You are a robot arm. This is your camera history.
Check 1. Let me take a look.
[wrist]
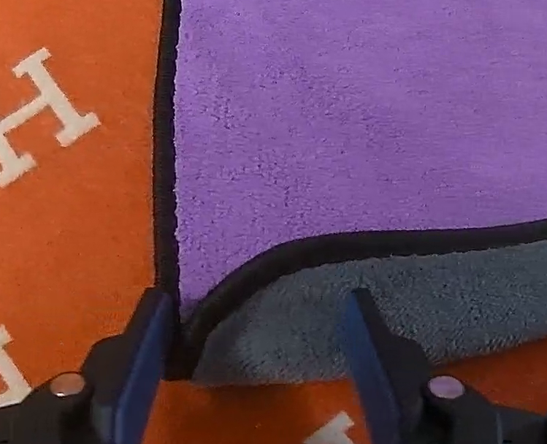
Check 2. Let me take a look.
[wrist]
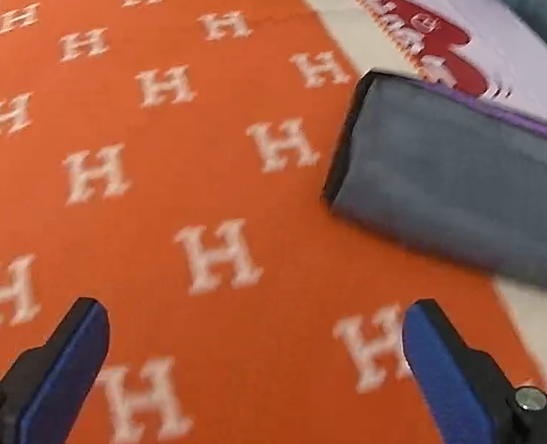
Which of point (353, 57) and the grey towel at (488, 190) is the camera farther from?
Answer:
Point (353, 57).
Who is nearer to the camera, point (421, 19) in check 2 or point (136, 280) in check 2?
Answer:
Point (136, 280) in check 2.
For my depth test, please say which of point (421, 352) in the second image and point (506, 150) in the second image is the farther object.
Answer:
Point (506, 150) in the second image.
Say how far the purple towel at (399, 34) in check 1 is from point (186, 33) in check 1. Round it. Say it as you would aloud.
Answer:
Nine centimetres.
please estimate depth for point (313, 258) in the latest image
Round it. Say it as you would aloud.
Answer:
Thirty centimetres.
